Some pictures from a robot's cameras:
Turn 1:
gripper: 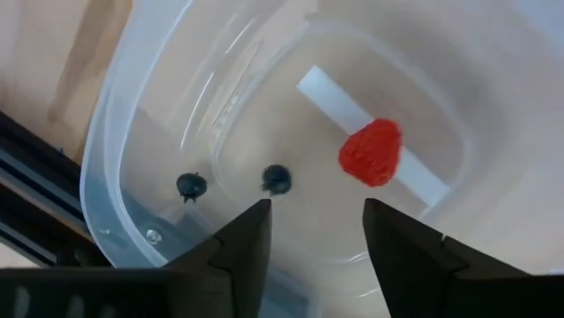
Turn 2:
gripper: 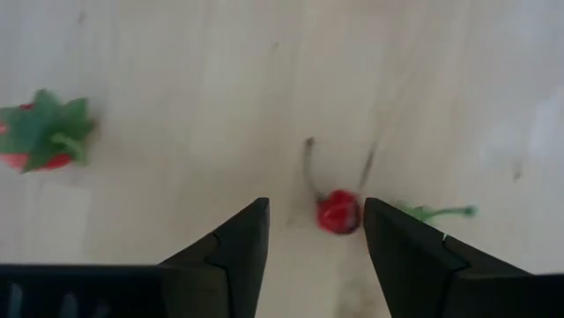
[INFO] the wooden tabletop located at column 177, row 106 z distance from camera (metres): 0.159
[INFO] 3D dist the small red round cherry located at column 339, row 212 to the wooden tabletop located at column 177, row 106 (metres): 0.106
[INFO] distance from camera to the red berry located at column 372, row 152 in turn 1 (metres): 0.113
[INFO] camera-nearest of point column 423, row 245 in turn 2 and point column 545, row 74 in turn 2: point column 423, row 245 in turn 2
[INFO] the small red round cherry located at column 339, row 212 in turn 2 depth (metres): 0.151
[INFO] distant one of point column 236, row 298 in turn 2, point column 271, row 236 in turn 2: point column 271, row 236 in turn 2
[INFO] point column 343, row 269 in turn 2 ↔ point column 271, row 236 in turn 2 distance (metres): 0.047
